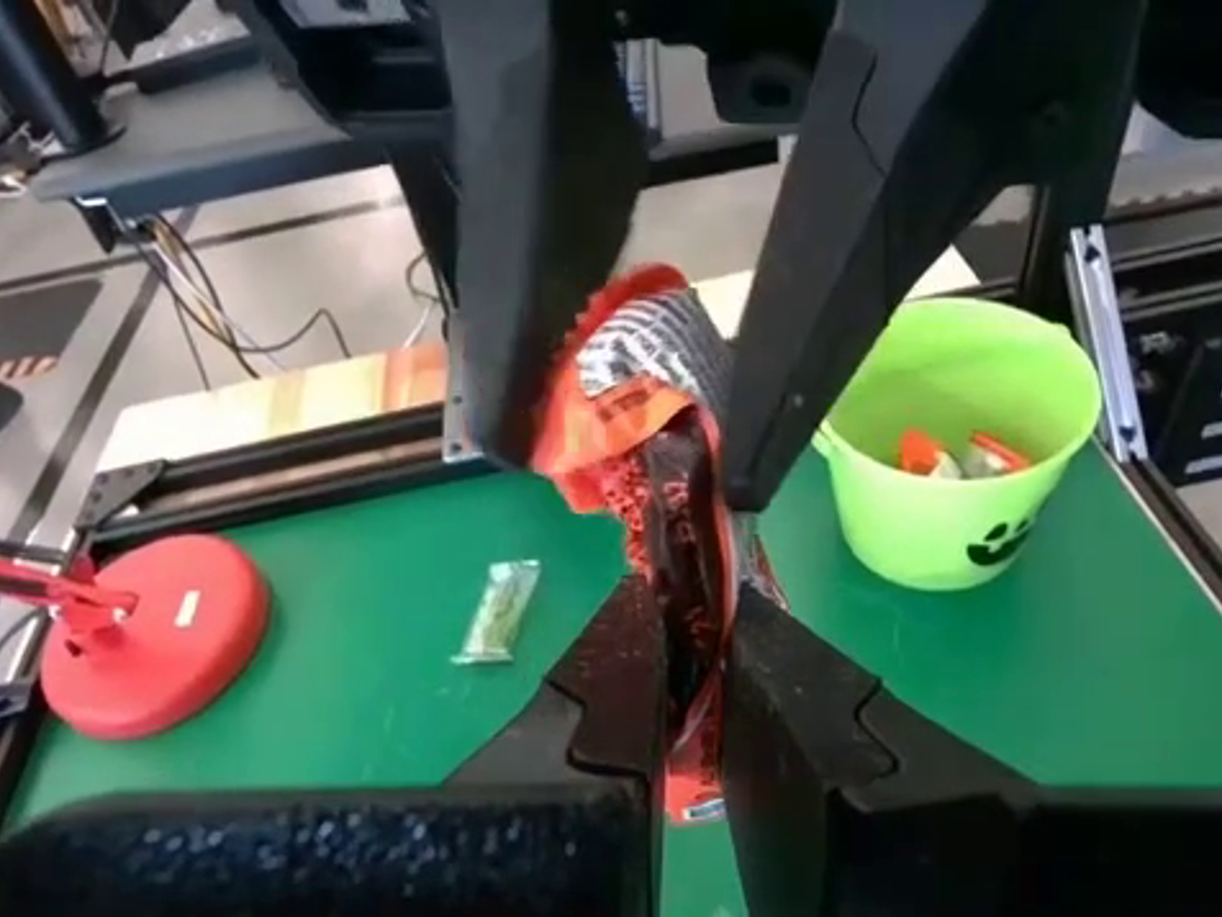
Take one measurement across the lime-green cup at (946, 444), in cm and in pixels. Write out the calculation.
Physical size ≈ 16.9 cm
Edge pixels: (870, 566), (1028, 313)
Size in pixels = √((1028 - 870)² + (566 - 313)²) = 298 px
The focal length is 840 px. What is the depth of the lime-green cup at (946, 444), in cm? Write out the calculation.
Distance = focal length × physical size / size in pixels = 840 × 16.9 / 298 = 47.6 cm
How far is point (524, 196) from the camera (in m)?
0.10
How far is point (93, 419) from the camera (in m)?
2.29
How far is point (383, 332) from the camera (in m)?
2.33
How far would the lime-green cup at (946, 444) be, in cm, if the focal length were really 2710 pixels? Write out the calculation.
Distance = focal length × physical size / size in pixels = 2710 × 16.9 / 298 = 153.7 cm
